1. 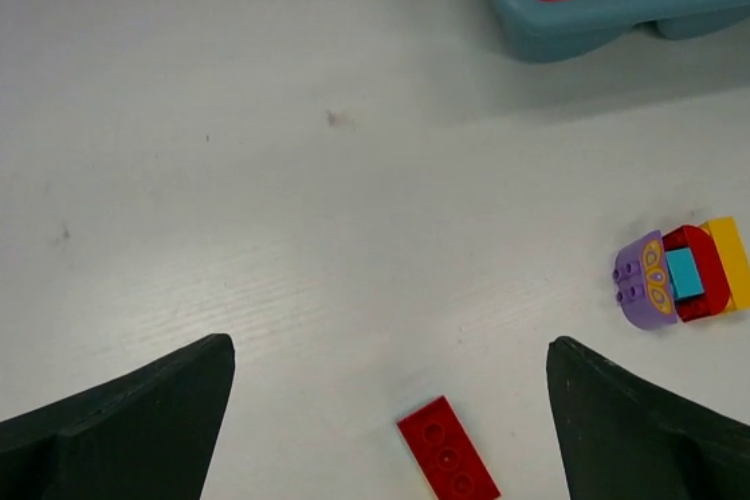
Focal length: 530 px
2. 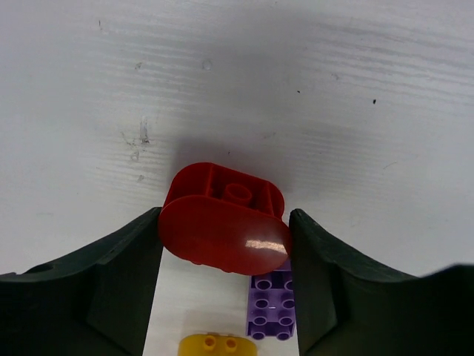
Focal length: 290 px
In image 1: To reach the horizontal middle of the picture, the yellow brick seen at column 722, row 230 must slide left.
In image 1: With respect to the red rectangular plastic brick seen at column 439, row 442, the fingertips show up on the left side of the frame.
